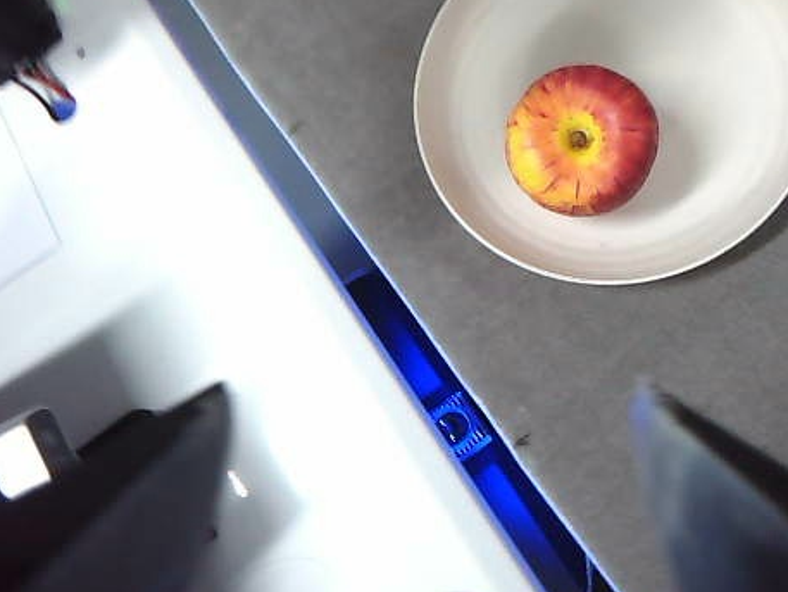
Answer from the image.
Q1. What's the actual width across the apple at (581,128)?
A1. I'd say 0.068 m.

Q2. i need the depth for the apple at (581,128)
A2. Looks like 0.350 m.

